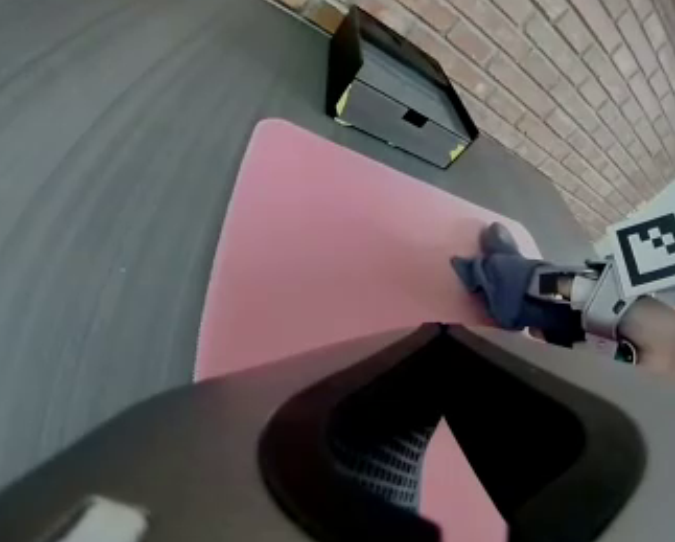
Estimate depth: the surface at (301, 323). ~211 millimetres.
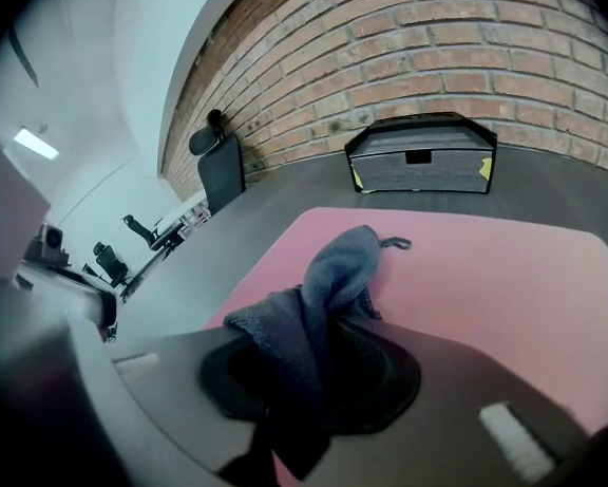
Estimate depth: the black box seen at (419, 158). ~159 millimetres.
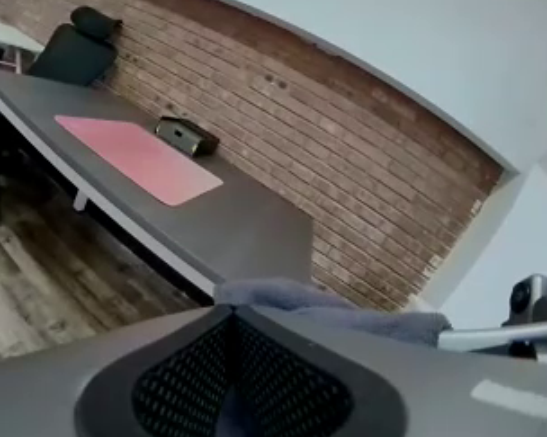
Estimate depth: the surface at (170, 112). ~1228 millimetres.
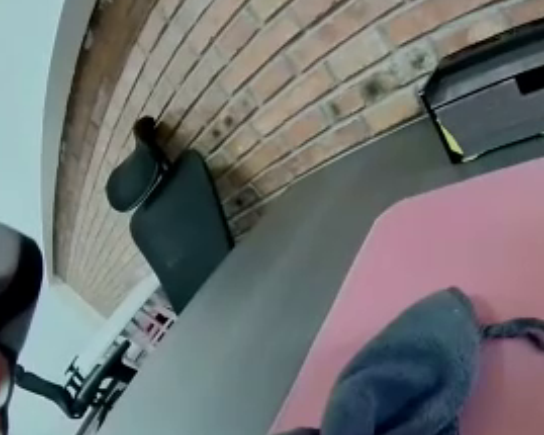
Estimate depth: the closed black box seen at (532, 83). ~209 millimetres.
